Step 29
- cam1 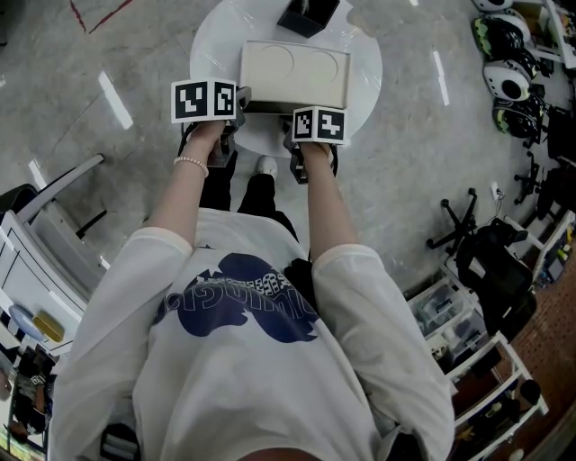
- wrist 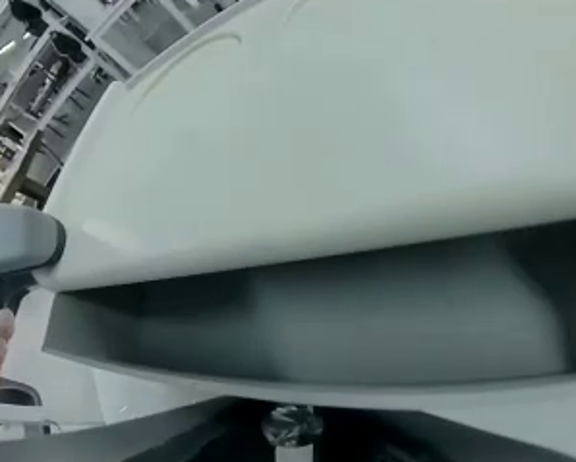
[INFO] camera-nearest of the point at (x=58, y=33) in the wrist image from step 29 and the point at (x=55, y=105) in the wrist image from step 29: the point at (x=58, y=33) in the wrist image from step 29
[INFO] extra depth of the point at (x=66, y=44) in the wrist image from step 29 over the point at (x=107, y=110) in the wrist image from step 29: 5.3 ft
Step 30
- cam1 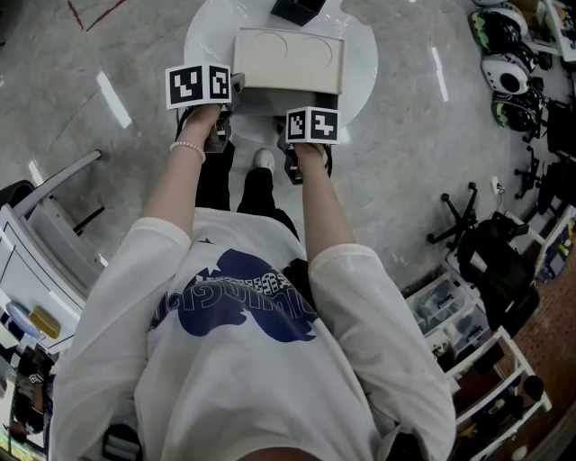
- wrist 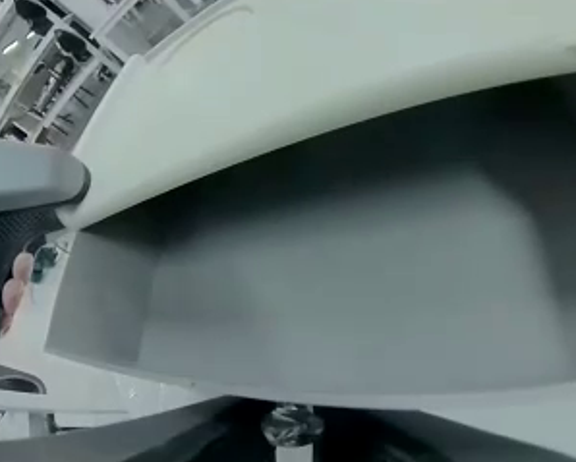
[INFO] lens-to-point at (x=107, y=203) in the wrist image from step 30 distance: 0.4 ft
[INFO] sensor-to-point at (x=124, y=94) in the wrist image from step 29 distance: 0.5 ft
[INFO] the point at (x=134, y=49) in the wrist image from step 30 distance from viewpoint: 7.5 ft
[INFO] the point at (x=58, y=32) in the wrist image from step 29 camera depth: 5.4 ft
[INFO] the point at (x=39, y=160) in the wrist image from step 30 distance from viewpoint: 0.3 ft
